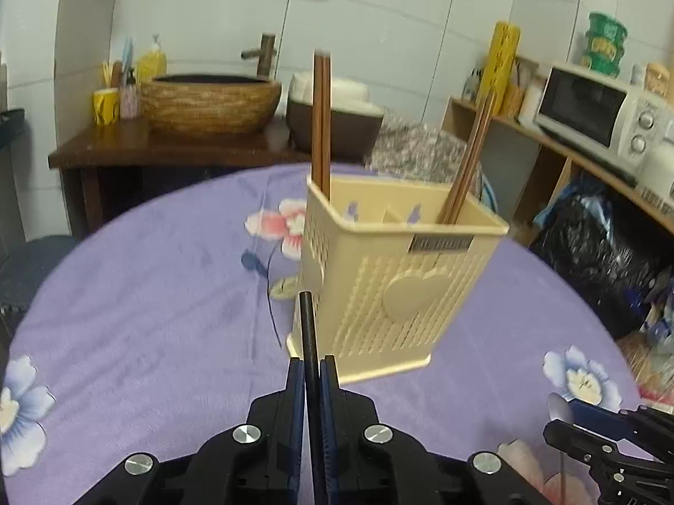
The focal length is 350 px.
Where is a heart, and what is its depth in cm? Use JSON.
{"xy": [411, 293], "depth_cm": 23.6}
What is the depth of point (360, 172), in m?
0.654
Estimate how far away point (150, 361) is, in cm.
26.4
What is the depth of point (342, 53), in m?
1.031
